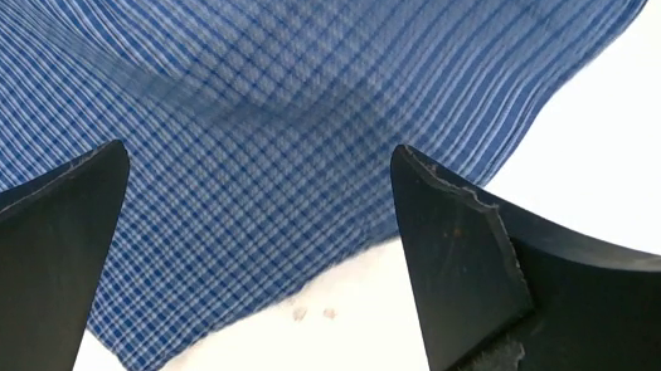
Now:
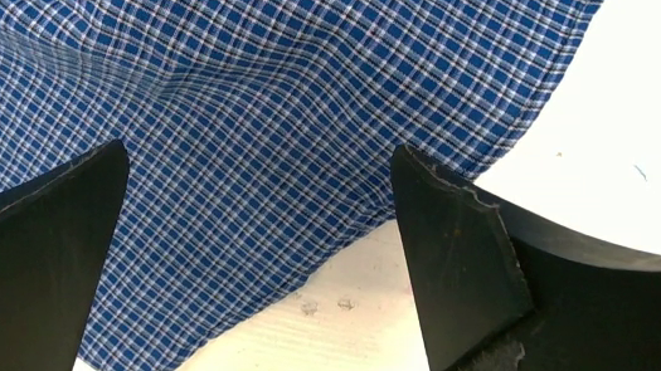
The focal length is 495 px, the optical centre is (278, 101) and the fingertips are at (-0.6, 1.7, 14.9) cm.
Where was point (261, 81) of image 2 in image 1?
[295, 124]
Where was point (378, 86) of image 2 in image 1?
[384, 139]
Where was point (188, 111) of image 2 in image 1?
[231, 139]
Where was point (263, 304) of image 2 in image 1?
[263, 306]
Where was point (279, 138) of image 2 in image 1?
[300, 170]
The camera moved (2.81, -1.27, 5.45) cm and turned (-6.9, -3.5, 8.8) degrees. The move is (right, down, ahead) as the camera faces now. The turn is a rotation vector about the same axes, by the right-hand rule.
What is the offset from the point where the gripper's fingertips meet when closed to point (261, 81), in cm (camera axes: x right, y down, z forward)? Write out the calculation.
In image 1: (295, 124)
Lens distortion: small
With the camera's turn undone = (295, 124) rotated by (6.9, 3.5, -8.8) degrees = (324, 59)
Disparity in x = 324 - 261 = 63 px
Pixels from centre = 324 - 278 = 46 px
Depth = (focal length × move right - pixels from centre × move ahead) / disparity = (495 × 2.81 - 46 × 5.45) / 63 = (1390.95 - 250.7) / 63 = 1140.25 / 63 = 18.1 cm
Right of the camera = (x - centre x) × depth / focal length = (261 - 278) × 18.1 / 495 = -0.6 cm
Down from the camera = (y - centre y) × depth / focal length = (81 - 101) × 18.1 / 495 = -0.7 cm
From the fingertips = (right, down, depth) - fingertips = (-0.6, -0.7, 18.1) - (-0.6, 1.7, 14.9) = (0.0, -2.4, 3.2) cm
Between the fingers? no
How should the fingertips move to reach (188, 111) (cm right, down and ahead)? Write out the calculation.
In image 1: (231, 139)
Lens distortion: small
With the camera's turn undone = (231, 139) rotated by (6.9, 3.5, -8.8) degrees = (263, 84)
Disparity in x = 263 - 188 = 75 px
Pixels from centre = 263 - 278 = -15 px
Depth = (focal length × move right - pixels from centre × move ahead) / disparity = (495 × 2.81 - (-15) × 5.45) / 75 = (1390.95 - (-81.75)) / 75 = 1472.7 / 75 = 19.6 cm
Right of the camera = (x - centre x) × depth / focal length = (188 - 278) × 19.6 / 495 = -3.6 cm
Down from the camera = (y - centre y) × depth / focal length = (111 - 101) × 19.6 / 495 = 0.4 cm
From the fingertips = (right, down, depth) - fingertips = (-3.6, 0.4, 19.6) - (-0.6, 1.7, 14.9) = (-3.0, -1.3, 4.7) cm
Between the fingers? no
